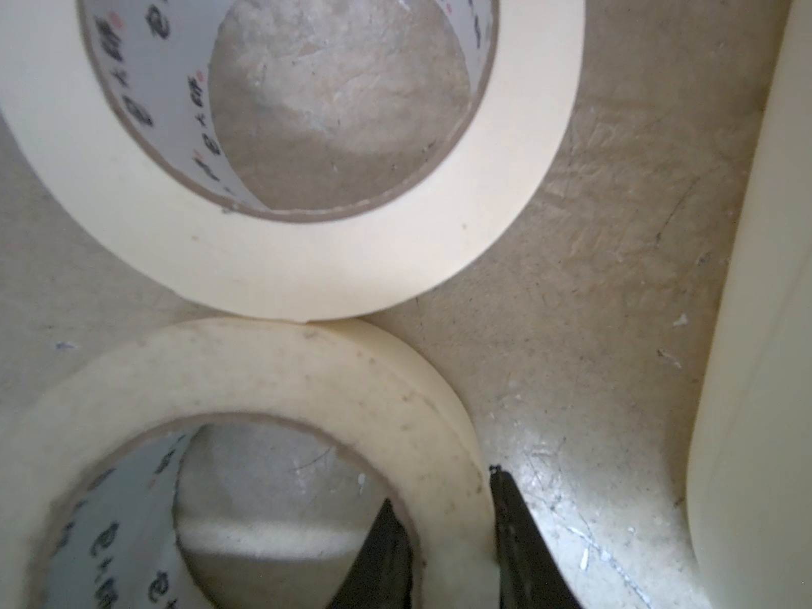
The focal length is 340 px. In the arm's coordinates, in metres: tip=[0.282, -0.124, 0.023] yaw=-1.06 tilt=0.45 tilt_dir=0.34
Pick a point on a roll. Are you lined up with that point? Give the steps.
Roll: pixel (76, 478)
Spot straight below the gripper: (457, 491)
Error right in the image ≈ -0.078 m
Error up in the image ≈ 0.018 m
Image right, in the arm's axes = (cos(yaw), sin(yaw)) = (cos(-1.06), sin(-1.06)) = (0.489, -0.872)
Image up, in the arm's axes = (-sin(yaw), cos(yaw)) = (0.872, 0.489)
Move = error right * image right + error up * image up = -0.078 * (0.489, -0.872) + 0.018 * (0.872, 0.489) = (-0.022, 0.077) m
Goal = tip + move = (0.282, -0.124) + (-0.022, 0.077) = (0.260, -0.047) m
Length of the move = sqrt((-0.022)^2 + 0.077^2) = 0.080 m
Lined up (within 0.02 m)? 0.080 >= 0.02, so no
